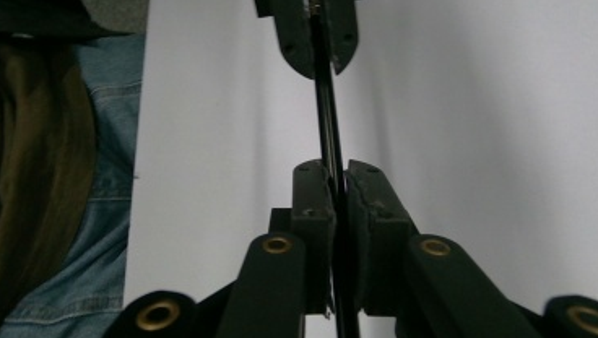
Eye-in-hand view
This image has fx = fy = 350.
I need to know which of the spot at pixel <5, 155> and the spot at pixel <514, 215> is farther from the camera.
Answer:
The spot at pixel <5, 155> is the farther one.
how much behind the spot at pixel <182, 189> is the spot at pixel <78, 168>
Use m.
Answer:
Depth difference is 0.09m.
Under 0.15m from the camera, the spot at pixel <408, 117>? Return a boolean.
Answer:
False
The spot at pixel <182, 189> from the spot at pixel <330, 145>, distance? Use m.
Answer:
Best guess: 0.12m.
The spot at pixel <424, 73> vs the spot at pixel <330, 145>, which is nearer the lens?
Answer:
The spot at pixel <330, 145>.
